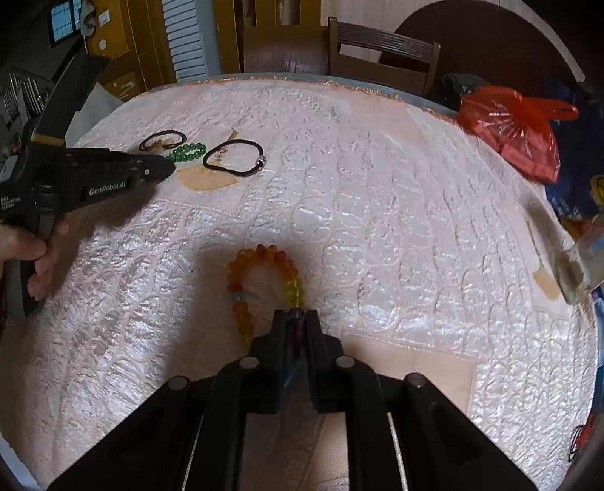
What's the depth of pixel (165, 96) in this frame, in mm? 364 mm
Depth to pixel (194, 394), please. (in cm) 6.0 cm
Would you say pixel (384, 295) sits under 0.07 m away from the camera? no
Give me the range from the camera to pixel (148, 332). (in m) 0.120 m
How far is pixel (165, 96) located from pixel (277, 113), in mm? 329 mm
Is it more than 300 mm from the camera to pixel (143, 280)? no
